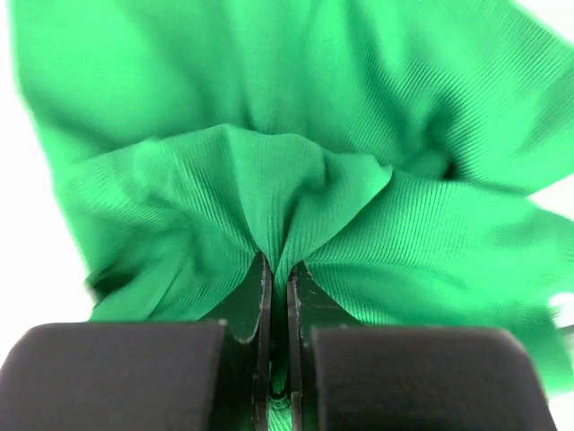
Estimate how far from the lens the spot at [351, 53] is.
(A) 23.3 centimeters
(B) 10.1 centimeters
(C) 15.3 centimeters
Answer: C
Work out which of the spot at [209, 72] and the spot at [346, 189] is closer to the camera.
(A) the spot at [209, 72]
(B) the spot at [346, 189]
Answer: B
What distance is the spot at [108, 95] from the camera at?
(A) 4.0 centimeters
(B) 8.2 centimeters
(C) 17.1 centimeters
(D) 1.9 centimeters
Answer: C
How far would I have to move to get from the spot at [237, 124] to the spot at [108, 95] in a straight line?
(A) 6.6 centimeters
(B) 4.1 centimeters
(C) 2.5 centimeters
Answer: A
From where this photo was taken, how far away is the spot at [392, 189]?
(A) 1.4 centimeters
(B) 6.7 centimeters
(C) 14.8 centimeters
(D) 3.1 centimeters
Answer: C
